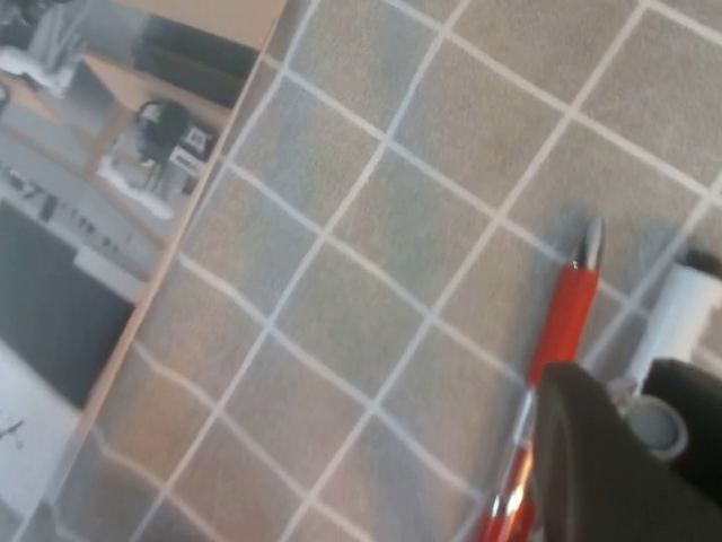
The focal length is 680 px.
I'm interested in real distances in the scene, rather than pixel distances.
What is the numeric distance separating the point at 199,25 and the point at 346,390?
0.14m

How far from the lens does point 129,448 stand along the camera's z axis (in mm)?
266

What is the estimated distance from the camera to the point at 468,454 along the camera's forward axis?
0.738ft

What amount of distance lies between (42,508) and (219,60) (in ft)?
0.62

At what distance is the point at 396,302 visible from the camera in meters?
0.23

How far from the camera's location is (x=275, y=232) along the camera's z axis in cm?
24.4

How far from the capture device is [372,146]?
0.23m

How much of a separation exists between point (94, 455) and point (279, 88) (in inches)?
6.27

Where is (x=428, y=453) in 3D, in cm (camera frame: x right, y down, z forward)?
(2.6, 5.9, 22.9)

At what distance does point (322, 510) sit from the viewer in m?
0.24

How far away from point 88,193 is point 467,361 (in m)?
0.16

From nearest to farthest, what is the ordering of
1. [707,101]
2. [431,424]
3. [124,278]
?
[707,101] → [431,424] → [124,278]

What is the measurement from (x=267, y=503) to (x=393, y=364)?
7.0 centimetres

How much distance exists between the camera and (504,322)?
22.0 cm

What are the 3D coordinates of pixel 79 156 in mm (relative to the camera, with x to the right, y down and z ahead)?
(-105, -47, 266)

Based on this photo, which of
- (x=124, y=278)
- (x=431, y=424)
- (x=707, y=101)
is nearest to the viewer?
(x=707, y=101)

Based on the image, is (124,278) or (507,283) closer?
(507,283)

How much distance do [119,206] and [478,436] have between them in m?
0.16

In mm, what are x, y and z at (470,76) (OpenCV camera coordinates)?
(39, -65, 222)

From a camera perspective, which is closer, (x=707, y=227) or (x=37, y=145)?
(x=707, y=227)

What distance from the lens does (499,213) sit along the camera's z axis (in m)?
0.22

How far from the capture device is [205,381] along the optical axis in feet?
0.83

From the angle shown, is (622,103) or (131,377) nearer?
(622,103)
